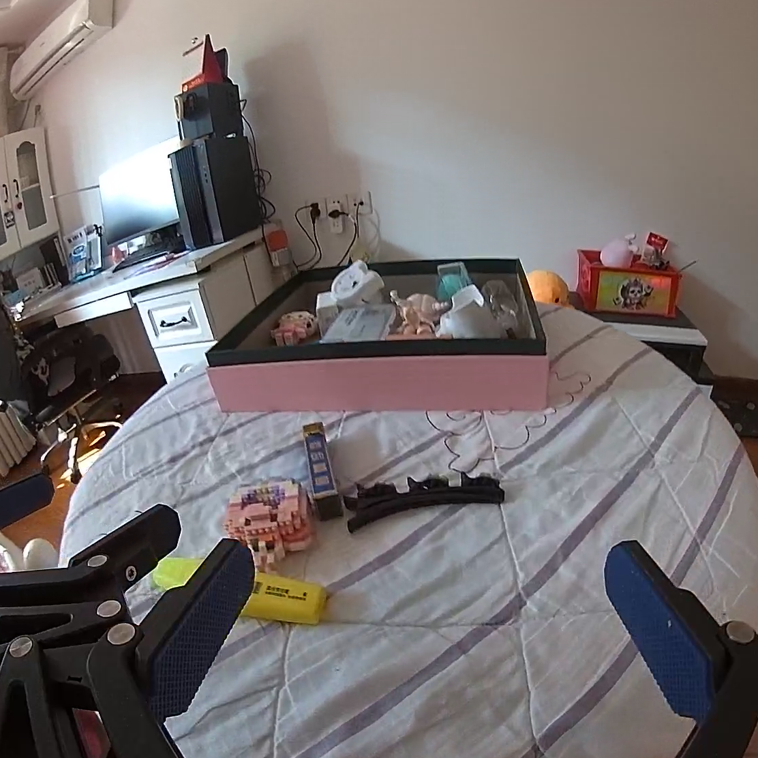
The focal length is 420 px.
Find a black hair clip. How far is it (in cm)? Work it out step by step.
Pixel: (425, 494)
Edges: (344, 509), (498, 480)
Size in the image = √((498 − 344)² + (509 − 480)²) = 157 px
True size ≈ 9.2 cm
Depth = focal length × true size ÷ size in the image = 420 × 9.2 ÷ 157 = 24.6 cm
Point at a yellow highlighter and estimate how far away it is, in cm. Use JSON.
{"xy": [285, 596], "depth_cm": 18.2}
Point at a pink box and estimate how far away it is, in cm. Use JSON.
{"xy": [377, 376], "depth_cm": 31.1}
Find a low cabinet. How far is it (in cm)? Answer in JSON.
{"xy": [673, 330], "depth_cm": 112.1}
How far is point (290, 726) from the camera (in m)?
0.14
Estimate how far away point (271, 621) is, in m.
0.18
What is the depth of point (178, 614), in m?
0.07
